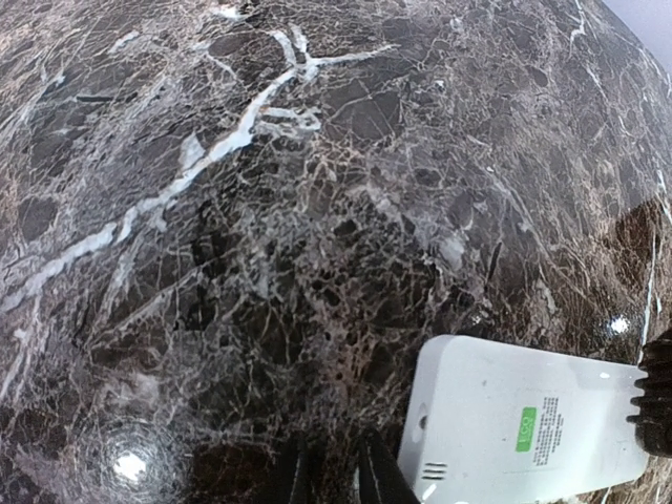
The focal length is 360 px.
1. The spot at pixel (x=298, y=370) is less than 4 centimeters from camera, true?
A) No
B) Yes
A
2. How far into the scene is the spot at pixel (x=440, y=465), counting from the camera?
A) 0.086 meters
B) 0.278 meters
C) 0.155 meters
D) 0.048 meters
A
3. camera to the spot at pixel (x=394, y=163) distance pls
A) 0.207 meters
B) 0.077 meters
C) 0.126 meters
C
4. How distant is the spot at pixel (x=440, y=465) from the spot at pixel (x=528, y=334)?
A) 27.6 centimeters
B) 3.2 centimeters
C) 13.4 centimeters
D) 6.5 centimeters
D
